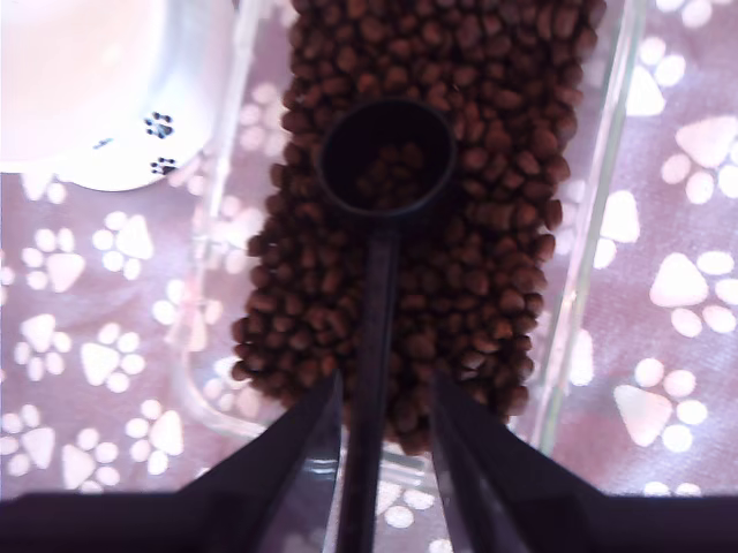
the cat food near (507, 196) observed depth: 173 millimetres
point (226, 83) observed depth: 233 millimetres
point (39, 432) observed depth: 255 millimetres
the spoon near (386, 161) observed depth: 189 millimetres
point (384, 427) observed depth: 153 millimetres
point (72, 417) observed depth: 251 millimetres
